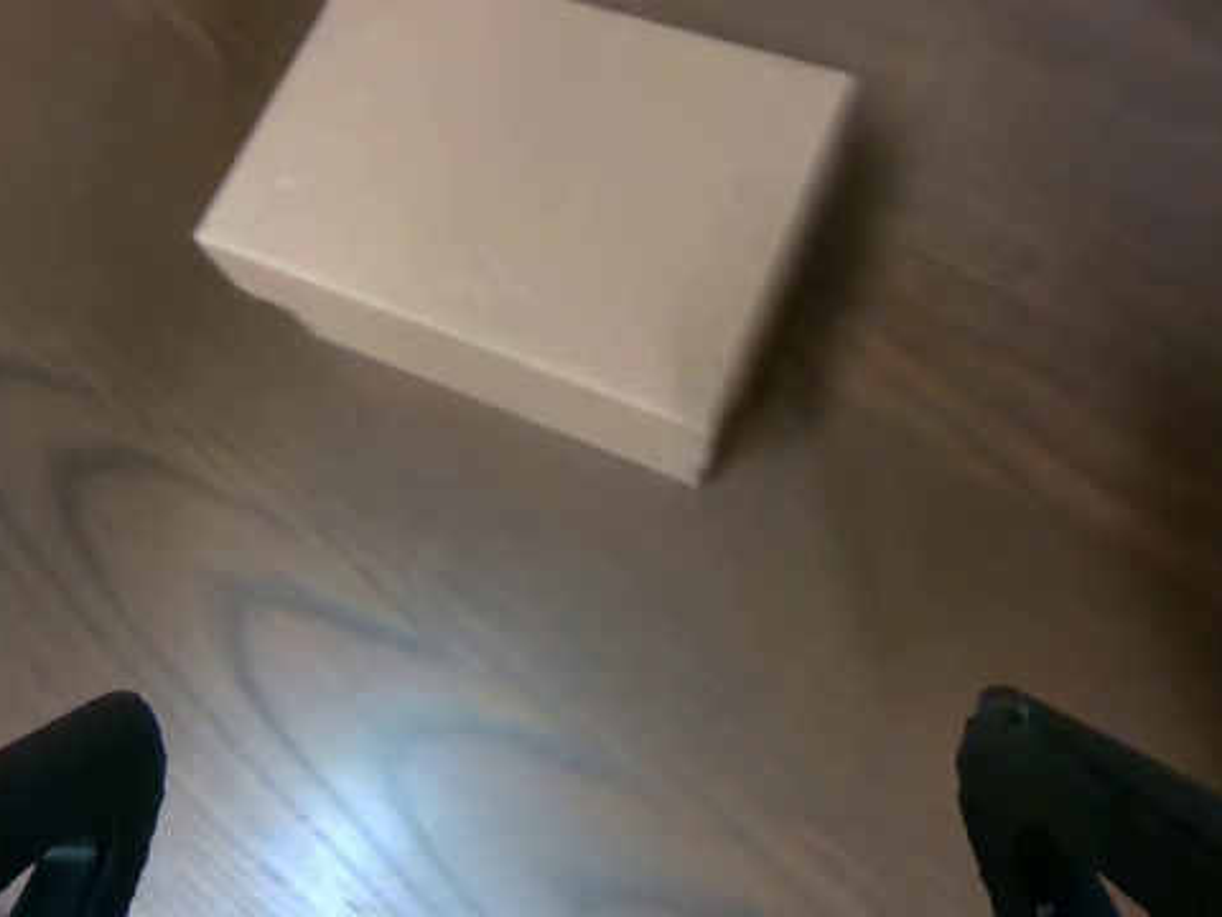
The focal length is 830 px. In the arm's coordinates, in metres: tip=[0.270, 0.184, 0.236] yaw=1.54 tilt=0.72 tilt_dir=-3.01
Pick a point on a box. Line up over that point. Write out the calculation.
Box: pixel (518, 199)
Where the gripper would land: (643, 715)
Offset right in the image ~ -0.033 m
Offset up in the image ~ 0.165 m
Image right, in the arm's axes = (cos(yaw), sin(yaw)) = (cos(1.54), sin(1.54)) = (0.031, 1.000)
Image up, in the arm's axes = (-sin(yaw), cos(yaw)) = (-1.000, 0.031)
Move = offset right * image right + offset up * image up = -0.033 * (0.031, 1.000) + 0.165 * (-1.000, 0.031) = (-0.166, -0.028) m
Target = tip + move = (0.270, 0.184) + (-0.166, -0.028) = (0.104, 0.156) m
Distance to move = sqrt((-0.166)**2 + (-0.028)**2) = 0.168 m
Already lined up (within 0.02 m)? 0.168 >= 0.02, so no
